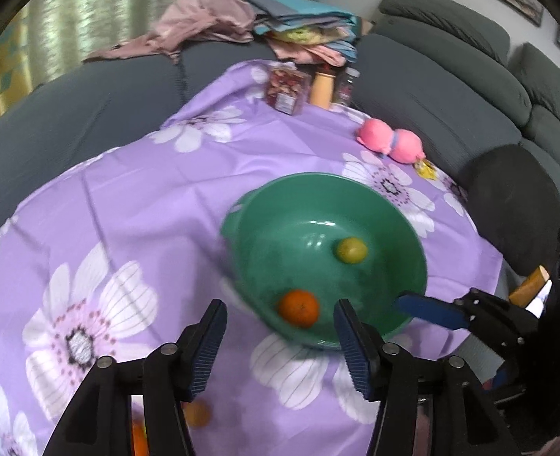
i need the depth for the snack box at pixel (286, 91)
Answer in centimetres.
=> roughly 51.8 centimetres
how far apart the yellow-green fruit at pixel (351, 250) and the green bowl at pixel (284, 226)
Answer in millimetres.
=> roughly 89 millimetres
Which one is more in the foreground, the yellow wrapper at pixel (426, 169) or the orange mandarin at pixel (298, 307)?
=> the orange mandarin
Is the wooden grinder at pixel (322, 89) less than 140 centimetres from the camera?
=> yes
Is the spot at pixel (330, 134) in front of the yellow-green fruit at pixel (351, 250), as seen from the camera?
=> no
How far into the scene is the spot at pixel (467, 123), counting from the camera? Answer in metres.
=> roughly 0.461 metres
